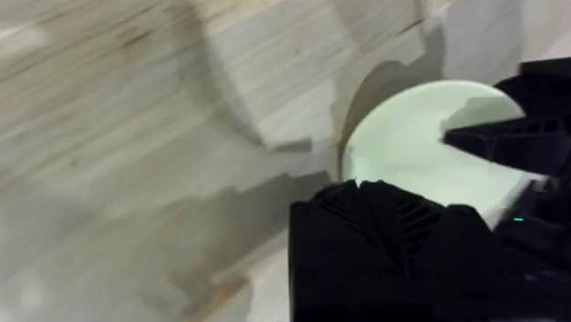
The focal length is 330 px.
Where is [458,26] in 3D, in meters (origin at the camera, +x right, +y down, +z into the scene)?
(0.136, -0.105, 0.261)

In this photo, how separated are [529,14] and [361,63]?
10.75 inches

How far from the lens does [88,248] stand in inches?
5.25

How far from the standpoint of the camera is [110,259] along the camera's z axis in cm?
14.1

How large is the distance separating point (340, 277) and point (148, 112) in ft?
0.318

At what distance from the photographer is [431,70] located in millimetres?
255

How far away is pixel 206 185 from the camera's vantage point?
15.8cm

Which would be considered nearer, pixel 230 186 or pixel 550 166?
pixel 230 186

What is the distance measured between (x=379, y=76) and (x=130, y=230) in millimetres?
170

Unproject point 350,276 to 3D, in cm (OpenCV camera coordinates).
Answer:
(2.4, 4.3, 12.3)

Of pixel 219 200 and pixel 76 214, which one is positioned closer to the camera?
pixel 76 214

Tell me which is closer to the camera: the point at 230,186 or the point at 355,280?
the point at 355,280

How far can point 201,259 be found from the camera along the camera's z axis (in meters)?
0.172

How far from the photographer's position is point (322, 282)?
0.121 metres

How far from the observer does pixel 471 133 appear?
7.95 inches

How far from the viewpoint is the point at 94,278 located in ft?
0.458

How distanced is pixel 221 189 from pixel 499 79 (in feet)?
1.094
